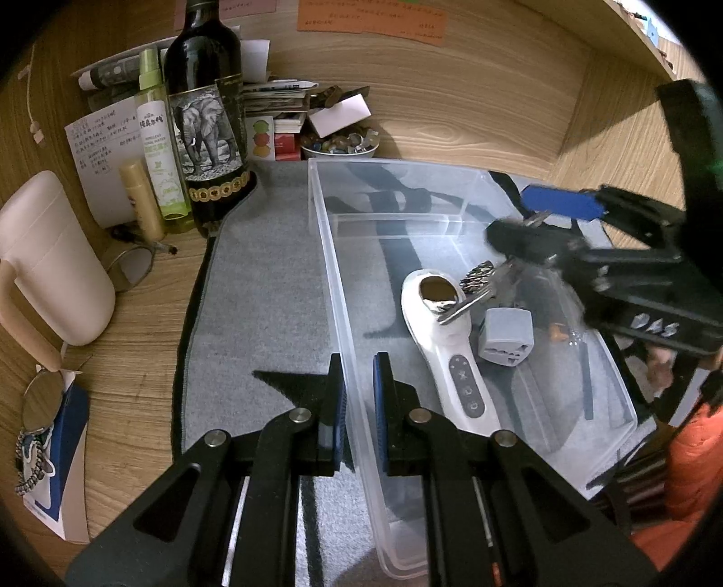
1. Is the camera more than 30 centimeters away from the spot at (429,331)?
No.
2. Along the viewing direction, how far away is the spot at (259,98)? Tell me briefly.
I'd say 22 centimeters.
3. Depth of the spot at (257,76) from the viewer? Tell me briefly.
Maybe 21 centimeters.
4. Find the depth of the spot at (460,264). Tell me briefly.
It's roughly 26 centimeters from the lens.
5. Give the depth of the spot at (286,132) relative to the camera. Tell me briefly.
I'd say 27 centimeters.
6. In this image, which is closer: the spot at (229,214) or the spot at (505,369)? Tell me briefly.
The spot at (505,369) sits closer.
